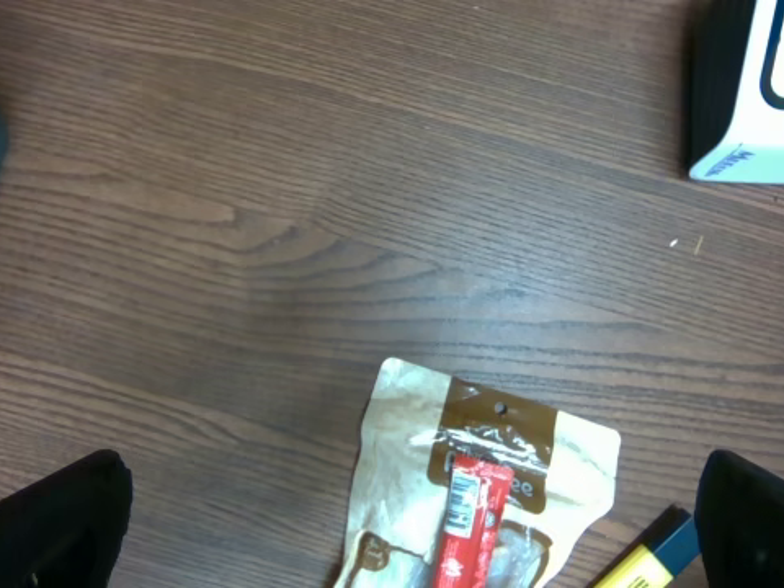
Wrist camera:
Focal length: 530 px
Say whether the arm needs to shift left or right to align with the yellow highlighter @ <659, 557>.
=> Right
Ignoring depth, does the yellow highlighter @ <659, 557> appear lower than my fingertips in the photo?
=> Yes
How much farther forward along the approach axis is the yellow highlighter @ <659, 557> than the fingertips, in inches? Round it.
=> 6 in
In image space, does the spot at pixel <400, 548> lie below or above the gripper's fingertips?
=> Below
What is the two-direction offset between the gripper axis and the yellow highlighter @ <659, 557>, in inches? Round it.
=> 6 in to the right, 8 in down
